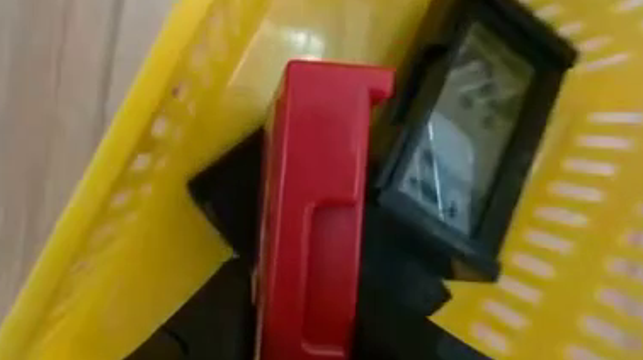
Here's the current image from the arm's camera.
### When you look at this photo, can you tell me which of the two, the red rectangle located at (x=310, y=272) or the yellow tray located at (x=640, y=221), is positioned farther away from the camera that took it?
The yellow tray is further away.

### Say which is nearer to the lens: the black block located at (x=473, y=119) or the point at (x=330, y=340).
the point at (x=330, y=340)

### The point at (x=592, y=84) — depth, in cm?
14.2 cm.

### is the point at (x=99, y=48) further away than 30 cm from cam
no

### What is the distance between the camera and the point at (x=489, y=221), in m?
0.125 m or so.

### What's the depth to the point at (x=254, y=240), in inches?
4.9 in.

